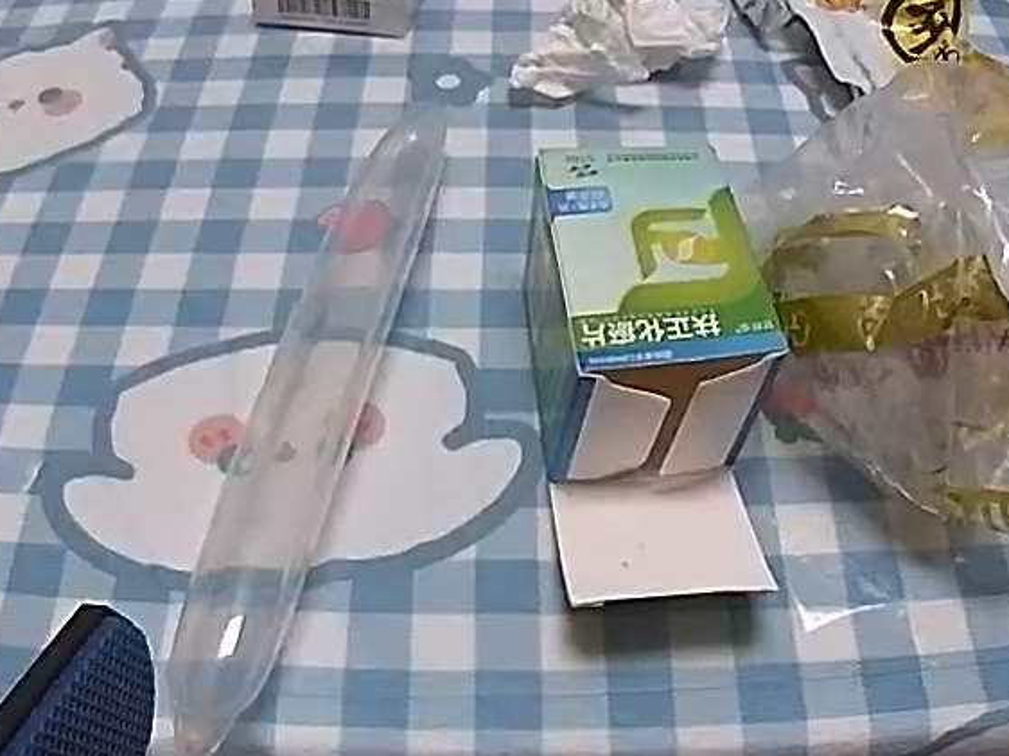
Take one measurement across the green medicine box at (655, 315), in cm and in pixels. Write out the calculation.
Physical span ~ 8.4 cm
Edges: (649, 149), (662, 474)
Span in pixels = sqrt((662 - 649)**2 + (474 - 149)**2) = 325 px
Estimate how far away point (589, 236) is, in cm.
26.8
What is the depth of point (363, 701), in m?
0.234
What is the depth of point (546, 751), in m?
0.230
